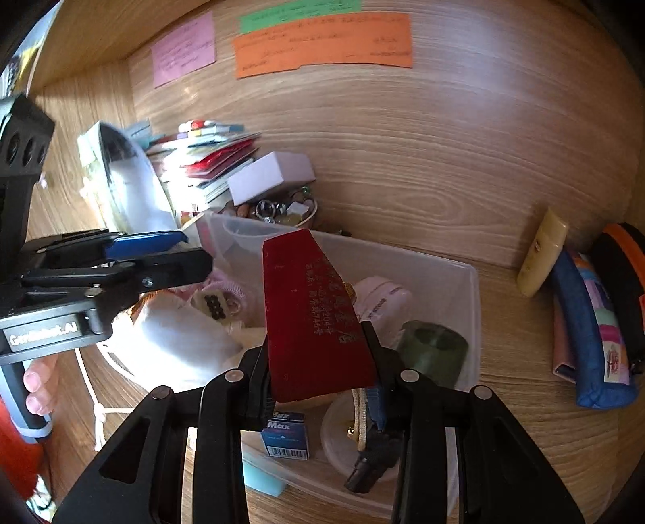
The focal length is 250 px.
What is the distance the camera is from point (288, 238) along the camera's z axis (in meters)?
0.12

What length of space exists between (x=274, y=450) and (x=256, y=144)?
1.062ft

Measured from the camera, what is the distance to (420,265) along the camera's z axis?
0.17m

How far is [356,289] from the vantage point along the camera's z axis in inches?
6.47

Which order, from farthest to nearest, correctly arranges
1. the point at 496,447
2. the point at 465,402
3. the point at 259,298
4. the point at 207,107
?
the point at 207,107
the point at 259,298
the point at 465,402
the point at 496,447

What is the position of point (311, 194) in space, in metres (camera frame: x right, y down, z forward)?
(-0.010, -0.090, 0.296)

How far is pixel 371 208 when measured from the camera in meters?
0.29

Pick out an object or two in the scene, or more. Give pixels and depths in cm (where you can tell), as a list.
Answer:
- cream tube (542, 258)
- green cup (433, 351): 10.7 cm
- dark red velvet box (311, 319): 8.6 cm

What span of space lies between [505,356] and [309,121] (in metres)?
0.32

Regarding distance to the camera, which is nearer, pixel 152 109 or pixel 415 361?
pixel 415 361

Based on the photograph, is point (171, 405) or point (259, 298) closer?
point (171, 405)

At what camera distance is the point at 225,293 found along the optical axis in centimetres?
21.3

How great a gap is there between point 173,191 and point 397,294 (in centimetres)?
25.1

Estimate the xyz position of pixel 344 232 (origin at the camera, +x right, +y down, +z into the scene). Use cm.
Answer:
(3.2, -4.5, 31.2)

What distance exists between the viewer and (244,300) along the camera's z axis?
216 mm

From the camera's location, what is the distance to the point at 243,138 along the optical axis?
9.95 inches

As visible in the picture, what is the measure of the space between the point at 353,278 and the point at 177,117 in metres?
0.37

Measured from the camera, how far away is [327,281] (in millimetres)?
99
